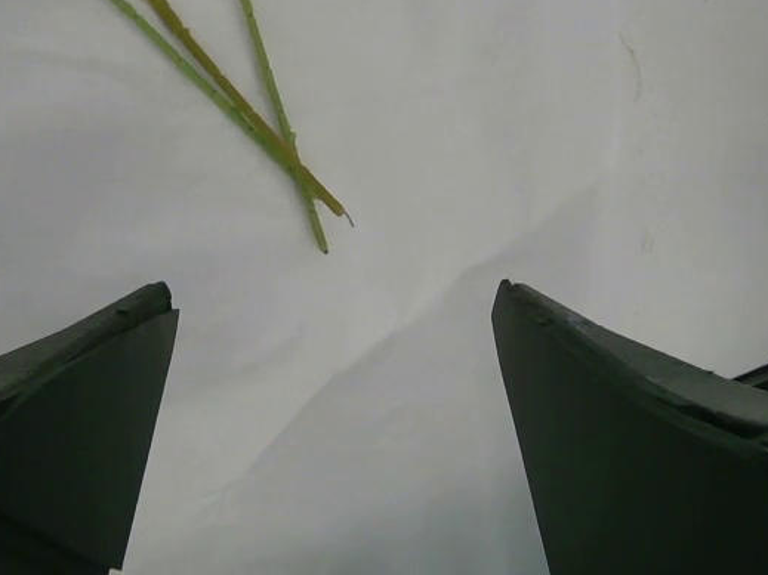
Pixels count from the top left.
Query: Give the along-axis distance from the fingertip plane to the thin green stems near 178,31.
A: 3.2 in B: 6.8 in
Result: B
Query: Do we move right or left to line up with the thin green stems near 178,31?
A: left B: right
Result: A
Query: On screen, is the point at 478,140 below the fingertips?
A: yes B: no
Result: B
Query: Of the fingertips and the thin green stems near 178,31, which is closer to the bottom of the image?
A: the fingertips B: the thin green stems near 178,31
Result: A
